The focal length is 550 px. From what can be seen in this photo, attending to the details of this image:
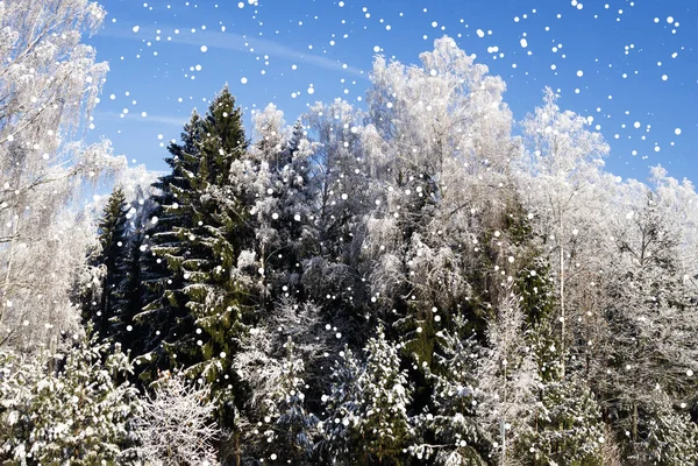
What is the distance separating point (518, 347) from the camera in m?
14.4

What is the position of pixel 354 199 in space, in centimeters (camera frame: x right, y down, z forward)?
(19, -120, 1973)

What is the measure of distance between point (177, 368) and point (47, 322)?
14.2ft

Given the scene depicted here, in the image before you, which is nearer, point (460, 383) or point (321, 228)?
point (460, 383)

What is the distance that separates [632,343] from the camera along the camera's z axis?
20.9m

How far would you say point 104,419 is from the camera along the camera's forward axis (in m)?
11.9

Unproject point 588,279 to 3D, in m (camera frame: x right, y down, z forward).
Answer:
(9.23, 1.78, 21.08)

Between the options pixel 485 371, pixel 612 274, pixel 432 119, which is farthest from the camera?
pixel 612 274

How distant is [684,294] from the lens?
869 inches

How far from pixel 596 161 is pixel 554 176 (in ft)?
7.34

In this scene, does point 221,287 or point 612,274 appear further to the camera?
point 612,274

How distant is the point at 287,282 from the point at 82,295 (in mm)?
12703

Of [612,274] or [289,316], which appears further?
[612,274]

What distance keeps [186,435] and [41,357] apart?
3.85 metres

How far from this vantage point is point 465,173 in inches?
669

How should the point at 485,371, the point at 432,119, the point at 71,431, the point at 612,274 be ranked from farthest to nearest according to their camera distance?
the point at 612,274 > the point at 432,119 > the point at 485,371 > the point at 71,431

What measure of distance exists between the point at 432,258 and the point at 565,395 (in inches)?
226

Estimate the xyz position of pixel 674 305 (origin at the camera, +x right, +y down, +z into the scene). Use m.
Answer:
(12.96, 2.90, 21.75)

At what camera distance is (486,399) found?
14.2 m

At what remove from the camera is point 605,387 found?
2036 centimetres

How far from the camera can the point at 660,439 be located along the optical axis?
1809 cm

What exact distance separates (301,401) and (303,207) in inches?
273

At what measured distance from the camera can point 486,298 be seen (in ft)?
55.0
